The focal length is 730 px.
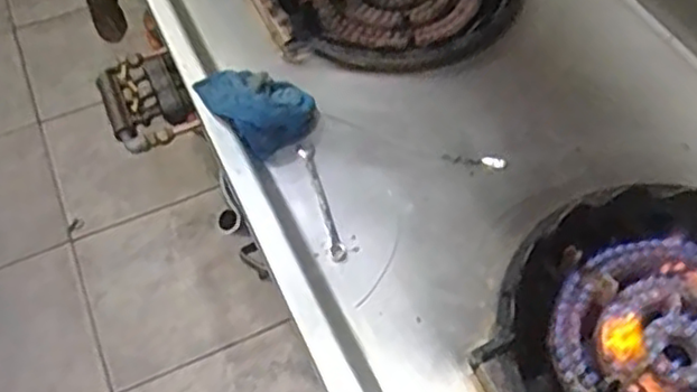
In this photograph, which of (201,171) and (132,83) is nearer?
(132,83)

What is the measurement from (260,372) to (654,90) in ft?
3.211

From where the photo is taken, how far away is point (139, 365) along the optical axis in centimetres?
152.6

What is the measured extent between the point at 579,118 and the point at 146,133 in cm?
51.8

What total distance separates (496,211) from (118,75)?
520mm

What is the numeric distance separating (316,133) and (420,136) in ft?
0.382

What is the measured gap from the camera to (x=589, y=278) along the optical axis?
699 millimetres

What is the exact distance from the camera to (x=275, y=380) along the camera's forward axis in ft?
4.860

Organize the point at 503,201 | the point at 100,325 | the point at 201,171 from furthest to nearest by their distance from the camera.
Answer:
1. the point at 201,171
2. the point at 100,325
3. the point at 503,201

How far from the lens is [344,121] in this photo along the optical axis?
0.830 metres

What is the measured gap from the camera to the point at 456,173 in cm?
78.6

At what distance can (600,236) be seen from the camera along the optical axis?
2.344 ft

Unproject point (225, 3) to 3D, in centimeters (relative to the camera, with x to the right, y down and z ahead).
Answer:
(-16.4, -25.8, 99.5)

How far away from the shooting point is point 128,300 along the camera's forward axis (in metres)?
1.630

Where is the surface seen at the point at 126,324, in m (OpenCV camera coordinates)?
(-0.475, 0.275, 1.602)

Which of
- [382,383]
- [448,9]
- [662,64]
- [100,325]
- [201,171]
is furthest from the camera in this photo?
[201,171]

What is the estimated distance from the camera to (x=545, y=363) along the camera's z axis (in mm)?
673

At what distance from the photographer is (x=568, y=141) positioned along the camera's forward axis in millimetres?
792

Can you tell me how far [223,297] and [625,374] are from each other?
1081mm

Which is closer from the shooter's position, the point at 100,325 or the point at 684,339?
the point at 684,339

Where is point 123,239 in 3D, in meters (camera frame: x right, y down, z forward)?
(-0.517, 0.099, 1.726)

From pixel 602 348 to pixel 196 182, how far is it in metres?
1.265

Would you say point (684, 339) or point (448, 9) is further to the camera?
point (448, 9)
